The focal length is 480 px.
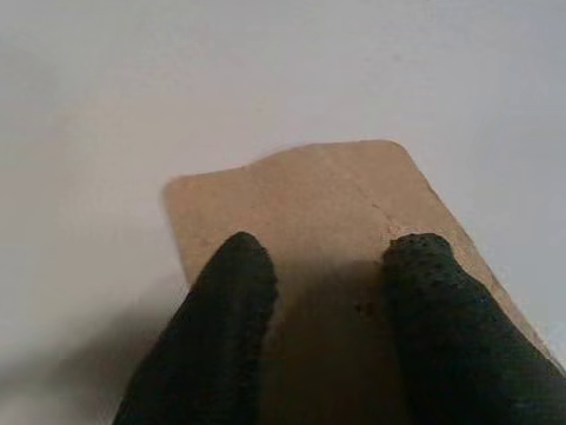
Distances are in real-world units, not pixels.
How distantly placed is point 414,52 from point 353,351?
0.116 metres

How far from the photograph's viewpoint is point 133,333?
0.098 metres

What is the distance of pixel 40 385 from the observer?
93 millimetres

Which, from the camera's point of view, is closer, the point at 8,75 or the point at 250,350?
the point at 250,350

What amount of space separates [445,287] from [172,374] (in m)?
0.043

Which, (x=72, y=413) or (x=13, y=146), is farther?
(x=13, y=146)

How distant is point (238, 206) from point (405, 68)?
8.3cm

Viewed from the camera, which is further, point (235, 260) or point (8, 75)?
point (8, 75)

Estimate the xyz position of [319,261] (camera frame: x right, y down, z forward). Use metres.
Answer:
(0.008, 0.011, 0.107)

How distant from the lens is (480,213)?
0.398ft

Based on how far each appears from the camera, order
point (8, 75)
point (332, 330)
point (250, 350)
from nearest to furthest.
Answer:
point (250, 350)
point (332, 330)
point (8, 75)

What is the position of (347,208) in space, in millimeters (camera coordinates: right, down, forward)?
(16, -1, 115)

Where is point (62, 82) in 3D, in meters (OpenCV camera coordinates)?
(-0.065, -0.038, 0.142)

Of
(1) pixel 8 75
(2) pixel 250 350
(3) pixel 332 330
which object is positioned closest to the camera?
(2) pixel 250 350

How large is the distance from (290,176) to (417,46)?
0.083 metres

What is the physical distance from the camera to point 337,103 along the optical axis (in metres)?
0.145

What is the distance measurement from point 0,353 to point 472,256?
0.344 feet

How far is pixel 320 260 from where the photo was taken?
0.352ft

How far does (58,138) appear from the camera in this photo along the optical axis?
129 millimetres

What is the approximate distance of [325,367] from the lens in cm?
9.3

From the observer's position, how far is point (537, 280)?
11.2 centimetres

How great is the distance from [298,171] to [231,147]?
0.020 metres

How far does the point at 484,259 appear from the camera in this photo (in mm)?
112
